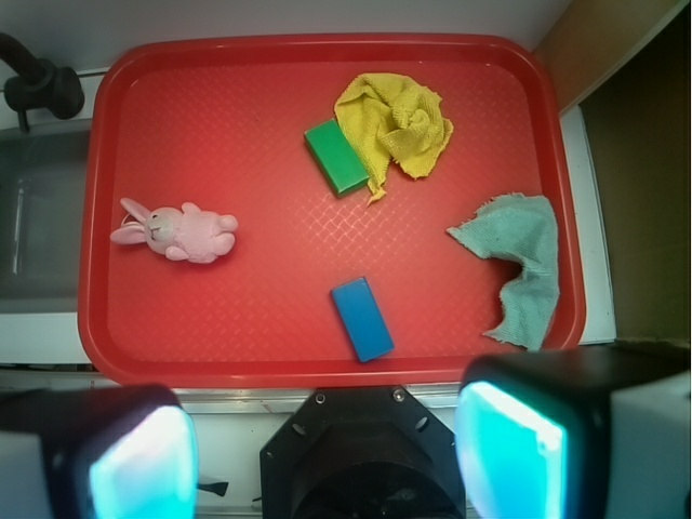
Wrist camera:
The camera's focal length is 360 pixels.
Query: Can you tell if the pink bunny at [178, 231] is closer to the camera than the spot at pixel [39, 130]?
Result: yes
